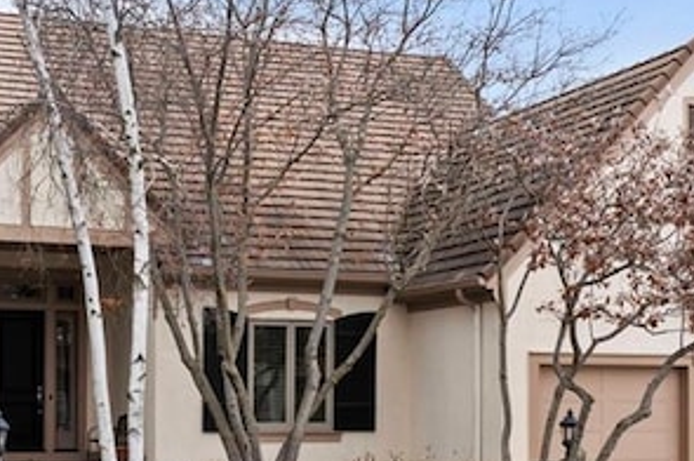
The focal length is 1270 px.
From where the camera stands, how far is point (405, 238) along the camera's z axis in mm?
17057

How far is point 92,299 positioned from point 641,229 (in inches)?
231

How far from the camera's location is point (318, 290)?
16.6 metres

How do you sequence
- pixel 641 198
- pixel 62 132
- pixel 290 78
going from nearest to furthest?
pixel 62 132 < pixel 641 198 < pixel 290 78

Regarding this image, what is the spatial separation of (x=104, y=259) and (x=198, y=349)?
2.12m

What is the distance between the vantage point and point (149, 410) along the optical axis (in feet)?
51.5

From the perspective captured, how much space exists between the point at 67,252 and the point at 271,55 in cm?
356

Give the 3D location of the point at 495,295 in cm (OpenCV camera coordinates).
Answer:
(175, 77, 1543)

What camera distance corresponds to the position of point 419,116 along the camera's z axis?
15.7 meters

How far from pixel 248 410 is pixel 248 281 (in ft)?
5.47

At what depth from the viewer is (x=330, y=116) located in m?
14.5

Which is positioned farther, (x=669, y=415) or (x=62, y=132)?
(x=669, y=415)

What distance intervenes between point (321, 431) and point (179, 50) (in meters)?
5.43

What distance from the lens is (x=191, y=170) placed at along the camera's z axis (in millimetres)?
15637

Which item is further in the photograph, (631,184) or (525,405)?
(525,405)

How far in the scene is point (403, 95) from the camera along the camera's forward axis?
15.2 metres

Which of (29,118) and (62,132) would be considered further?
(29,118)

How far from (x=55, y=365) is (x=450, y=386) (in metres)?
5.19

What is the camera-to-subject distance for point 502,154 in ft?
48.5

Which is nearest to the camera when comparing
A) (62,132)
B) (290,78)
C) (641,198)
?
(62,132)

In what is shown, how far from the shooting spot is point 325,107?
15.2m

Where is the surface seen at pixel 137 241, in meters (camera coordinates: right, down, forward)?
(-1.53, 0.08, 9.25)

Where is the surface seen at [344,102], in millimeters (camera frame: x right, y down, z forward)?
(-37, -1525, 15282)
